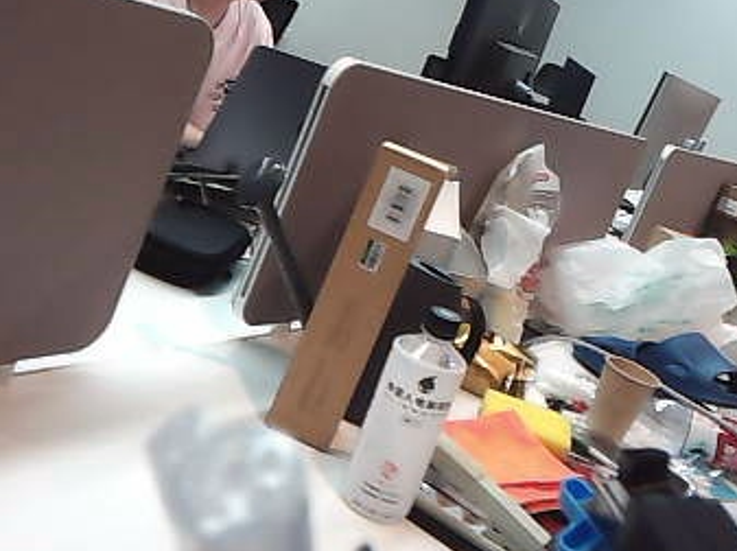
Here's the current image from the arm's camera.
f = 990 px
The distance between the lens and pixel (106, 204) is 83.9 centimeters.
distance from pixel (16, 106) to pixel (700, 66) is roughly 427.1 centimeters
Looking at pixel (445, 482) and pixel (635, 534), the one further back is pixel (445, 482).
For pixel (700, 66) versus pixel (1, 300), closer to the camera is pixel (1, 300).
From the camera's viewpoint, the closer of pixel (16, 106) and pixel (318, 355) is pixel (16, 106).
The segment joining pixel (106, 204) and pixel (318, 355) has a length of 24.3 centimeters.
